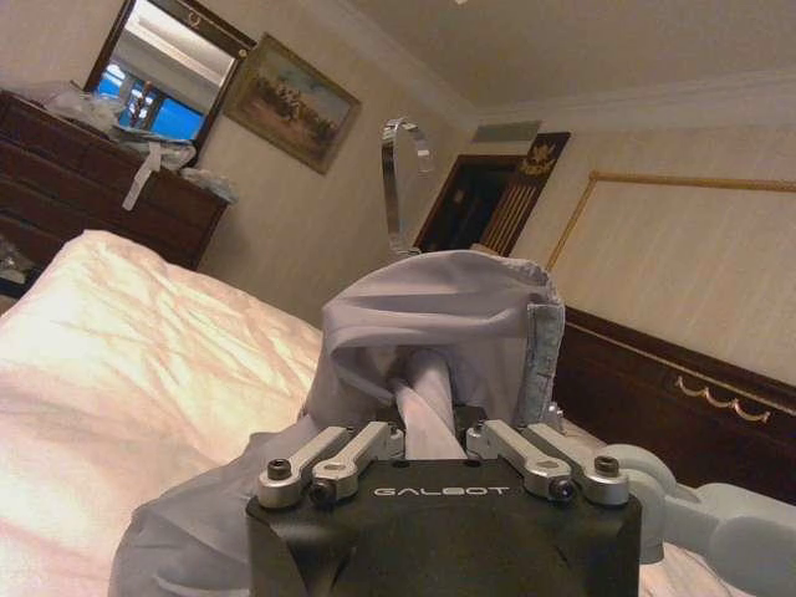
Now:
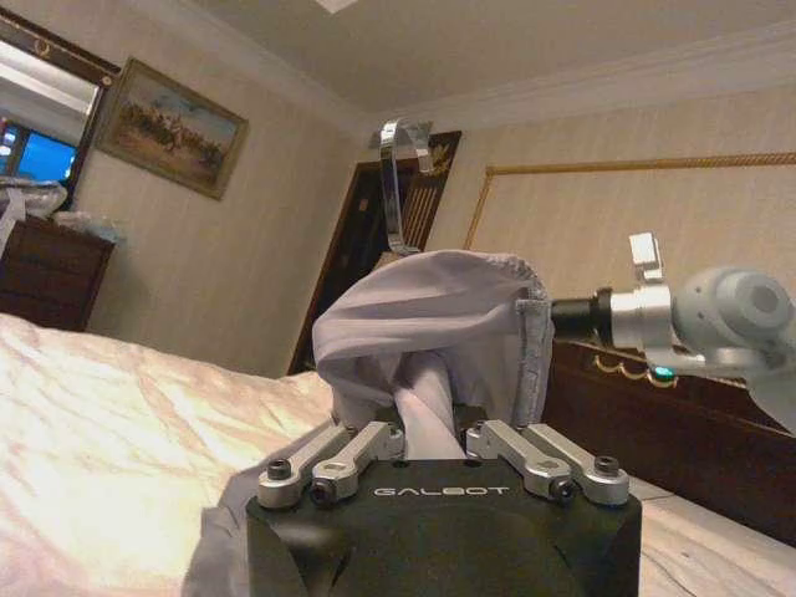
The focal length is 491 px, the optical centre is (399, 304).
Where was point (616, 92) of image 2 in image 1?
[747, 106]
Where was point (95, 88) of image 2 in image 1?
[231, 60]
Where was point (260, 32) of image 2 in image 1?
[386, 18]
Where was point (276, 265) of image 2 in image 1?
[367, 243]
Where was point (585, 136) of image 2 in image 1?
[704, 149]
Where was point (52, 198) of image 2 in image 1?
[183, 154]
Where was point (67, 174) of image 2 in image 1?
[194, 137]
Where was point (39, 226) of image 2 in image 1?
[168, 179]
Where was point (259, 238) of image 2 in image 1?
[355, 215]
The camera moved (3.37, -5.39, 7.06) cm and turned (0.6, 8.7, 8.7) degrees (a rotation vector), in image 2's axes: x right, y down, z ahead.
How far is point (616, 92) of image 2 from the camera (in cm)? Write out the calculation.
Same point in image 1: (747, 106)
Lens distortion: small
With the camera's turn undone = (747, 106) rotated by (-0.6, -8.7, -8.7) degrees = (615, 88)
Shift in y = 88 - 92 = -4 px, too small to triangulate
Estimated depth: about 244.2 cm
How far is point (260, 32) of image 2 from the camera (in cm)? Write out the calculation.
Same point in image 1: (386, 18)
Lens distortion: small
With the camera's turn undone = (386, 18) rotated by (-0.6, -8.7, -8.7) degrees = (267, 30)
Shift in x = 267 - 260 = 7 px, too small to triangulate
Estimated depth: about 327.2 cm
